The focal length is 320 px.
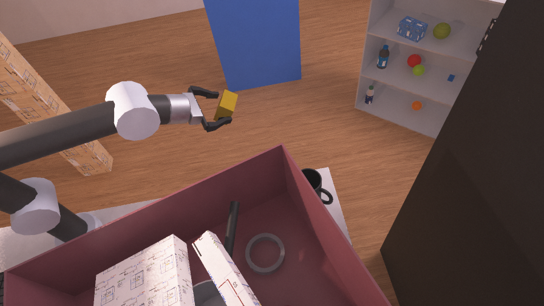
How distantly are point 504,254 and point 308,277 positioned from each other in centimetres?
44.1

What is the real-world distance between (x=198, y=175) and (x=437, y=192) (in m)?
1.475

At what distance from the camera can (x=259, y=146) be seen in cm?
216.6

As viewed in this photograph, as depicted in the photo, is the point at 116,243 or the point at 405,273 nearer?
the point at 116,243

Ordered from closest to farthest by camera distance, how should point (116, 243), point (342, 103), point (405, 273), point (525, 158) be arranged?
1. point (525, 158)
2. point (116, 243)
3. point (405, 273)
4. point (342, 103)

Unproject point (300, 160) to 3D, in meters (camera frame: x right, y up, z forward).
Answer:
(0.185, -0.049, 2.067)

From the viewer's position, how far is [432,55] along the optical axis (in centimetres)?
196.8

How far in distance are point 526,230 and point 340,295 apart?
0.400 meters

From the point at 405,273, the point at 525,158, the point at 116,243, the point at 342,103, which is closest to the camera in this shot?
the point at 525,158

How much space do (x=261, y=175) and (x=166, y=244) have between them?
260mm

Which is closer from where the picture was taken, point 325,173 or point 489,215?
point 489,215

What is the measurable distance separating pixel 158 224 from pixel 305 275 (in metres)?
0.360

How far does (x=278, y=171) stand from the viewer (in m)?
0.800

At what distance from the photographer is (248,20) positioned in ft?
6.692

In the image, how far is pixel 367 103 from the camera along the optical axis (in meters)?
2.251

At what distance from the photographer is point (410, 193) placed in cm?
117.1

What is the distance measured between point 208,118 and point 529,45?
202.7 cm

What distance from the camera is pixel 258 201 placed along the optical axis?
865 mm

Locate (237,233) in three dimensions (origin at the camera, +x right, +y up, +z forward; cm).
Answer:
(-9.1, -21.0, 84.0)

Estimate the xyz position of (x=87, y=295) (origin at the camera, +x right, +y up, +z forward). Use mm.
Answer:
(-452, -349, 787)

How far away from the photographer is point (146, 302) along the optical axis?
0.607m

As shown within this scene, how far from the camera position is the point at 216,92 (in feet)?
2.740

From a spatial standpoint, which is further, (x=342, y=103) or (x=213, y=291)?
(x=342, y=103)
